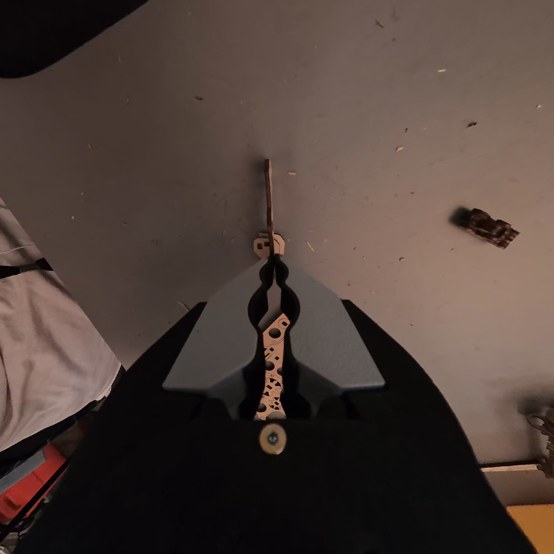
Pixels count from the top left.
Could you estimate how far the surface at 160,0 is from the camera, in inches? About 4.9 in.
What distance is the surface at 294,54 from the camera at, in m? About 0.128 m.
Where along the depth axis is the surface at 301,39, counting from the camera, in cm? About 12.5 cm.
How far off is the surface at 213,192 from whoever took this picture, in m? About 0.159 m.
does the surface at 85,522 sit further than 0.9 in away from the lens Yep.
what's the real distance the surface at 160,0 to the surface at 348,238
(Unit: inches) About 6.7 in.
